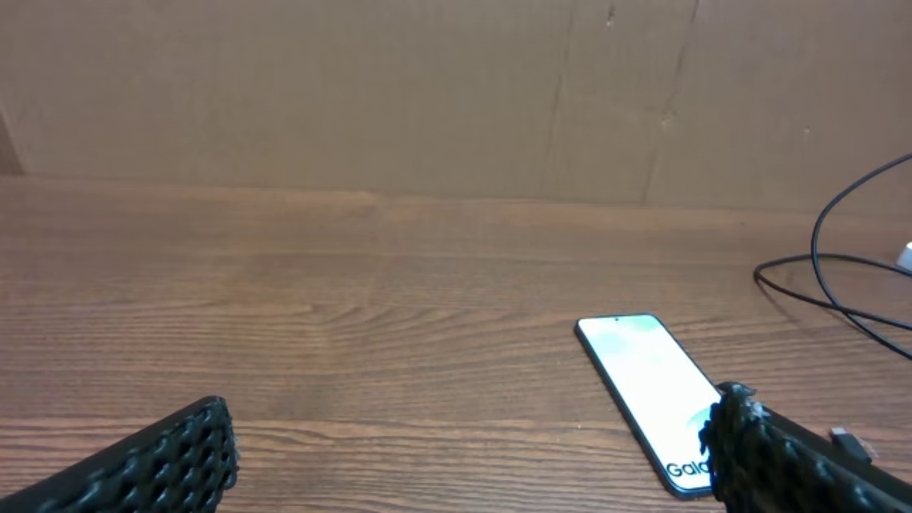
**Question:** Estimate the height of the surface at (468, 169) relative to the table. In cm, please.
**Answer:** 3.5 centimetres.

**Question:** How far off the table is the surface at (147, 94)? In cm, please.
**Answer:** 10.8 centimetres.

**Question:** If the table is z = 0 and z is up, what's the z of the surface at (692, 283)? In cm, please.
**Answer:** 0.0 centimetres.

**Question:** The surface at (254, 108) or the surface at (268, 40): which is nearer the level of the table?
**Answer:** The surface at (254, 108).

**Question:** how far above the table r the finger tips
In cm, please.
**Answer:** 16.6 centimetres.

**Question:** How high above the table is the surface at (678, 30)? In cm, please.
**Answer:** 21.7 centimetres.

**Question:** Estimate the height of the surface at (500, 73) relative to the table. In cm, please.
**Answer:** 15.6 centimetres.

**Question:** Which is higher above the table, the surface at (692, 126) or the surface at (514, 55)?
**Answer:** The surface at (514, 55).

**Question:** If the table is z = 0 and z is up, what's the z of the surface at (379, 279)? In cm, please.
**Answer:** 0.0 centimetres.

